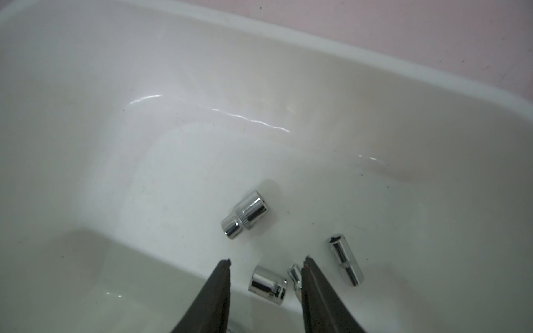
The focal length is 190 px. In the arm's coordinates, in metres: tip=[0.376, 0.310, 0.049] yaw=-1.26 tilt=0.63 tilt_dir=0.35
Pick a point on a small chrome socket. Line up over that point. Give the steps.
Small chrome socket: at (348, 267)
Where the gripper would land: (265, 254)
Offset right in the picture ~ 0.052 m
Offset up in the picture ~ -0.006 m
Picture right, in the arm's axes = (cos(yaw), sin(yaw)) = (cos(-1.26), sin(-1.26)) = (0.306, -0.952)
Picture up, in the arm's axes = (-sin(yaw), cos(yaw)) = (0.952, 0.306)
Move = offset right * picture right + offset up * picture up = 0.052 * (0.306, -0.952) + (-0.006) * (0.952, 0.306) = (0.010, -0.051) m
Goal = tip + move = (0.376, 0.310) + (0.010, -0.051) = (0.386, 0.259) m
Length of the move = sqrt(0.010**2 + (-0.051)**2) = 0.052 m
Already lined up (within 0.02 m)? 0.052 >= 0.02, so no
